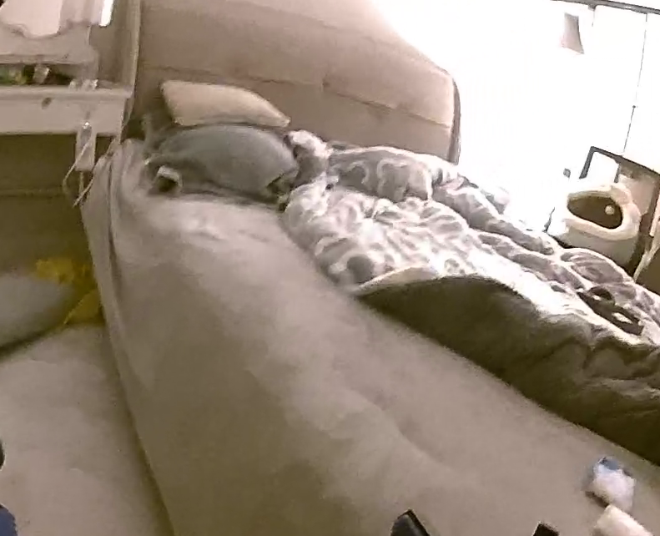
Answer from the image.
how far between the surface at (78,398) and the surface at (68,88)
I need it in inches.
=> Around 36.8 in, point to point.
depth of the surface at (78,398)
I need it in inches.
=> It's roughly 39.8 in from the lens.
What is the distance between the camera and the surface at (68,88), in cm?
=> It's roughly 133.9 cm from the lens.
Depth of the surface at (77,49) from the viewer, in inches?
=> 59.0 in from the camera.
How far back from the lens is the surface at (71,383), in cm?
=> The surface at (71,383) sits about 105.5 cm away.
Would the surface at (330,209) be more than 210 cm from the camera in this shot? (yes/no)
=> no
